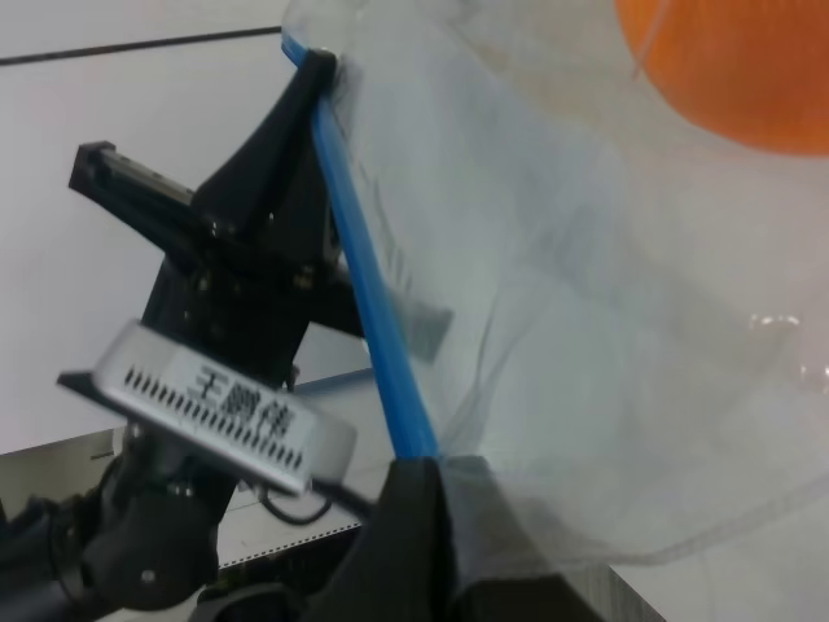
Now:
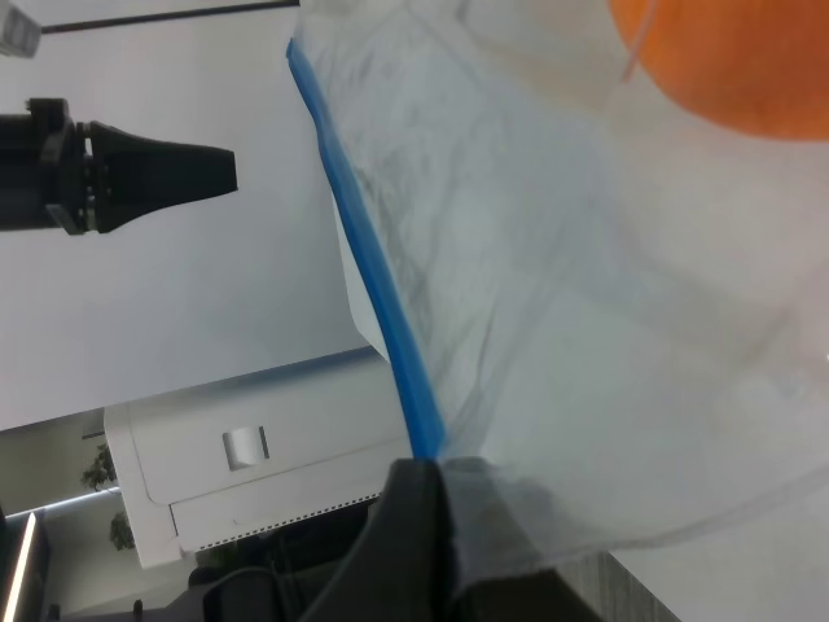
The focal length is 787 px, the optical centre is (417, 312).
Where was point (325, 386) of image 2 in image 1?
[332, 406]
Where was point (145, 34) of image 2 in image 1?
[153, 59]
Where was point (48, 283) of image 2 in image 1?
[57, 305]
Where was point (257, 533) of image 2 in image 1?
[264, 554]
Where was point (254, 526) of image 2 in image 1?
[262, 548]
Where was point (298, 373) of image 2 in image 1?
[305, 393]
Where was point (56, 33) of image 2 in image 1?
[65, 59]
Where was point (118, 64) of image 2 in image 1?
[127, 89]
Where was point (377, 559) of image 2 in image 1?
on the gripper
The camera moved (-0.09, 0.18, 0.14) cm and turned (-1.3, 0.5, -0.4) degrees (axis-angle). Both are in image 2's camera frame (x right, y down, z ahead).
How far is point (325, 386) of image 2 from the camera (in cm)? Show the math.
Same point in image 1: (332, 406)
Lens distortion: small
Without the rotation = (332, 406) rotated by (1.3, -0.5, 0.4) degrees = (325, 387)
Disparity in y = 387 - 386 = 1 px, too small to triangulate
Depth by eye: about 137.5 cm
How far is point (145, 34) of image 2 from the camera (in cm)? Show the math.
Same point in image 1: (153, 59)
Lens distortion: small
Without the rotation = (153, 59) rotated by (1.3, -0.5, 0.4) degrees = (145, 36)
Disparity in y = 36 - 34 = 2 px, too small to triangulate
Depth by eye: about 74.1 cm
